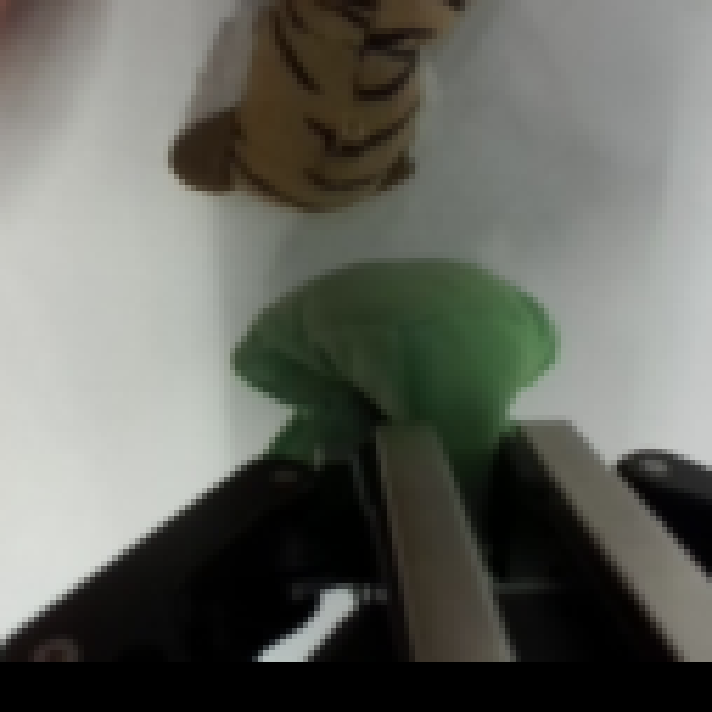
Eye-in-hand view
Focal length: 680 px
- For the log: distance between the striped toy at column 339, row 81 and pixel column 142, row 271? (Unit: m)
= 0.102
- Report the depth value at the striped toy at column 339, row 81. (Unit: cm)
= 14.1
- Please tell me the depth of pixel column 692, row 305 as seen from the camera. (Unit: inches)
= 9.5
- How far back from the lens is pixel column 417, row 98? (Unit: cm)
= 15.4
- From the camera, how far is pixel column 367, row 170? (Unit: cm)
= 15.6
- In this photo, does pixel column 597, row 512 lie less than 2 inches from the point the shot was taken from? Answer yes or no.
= No.
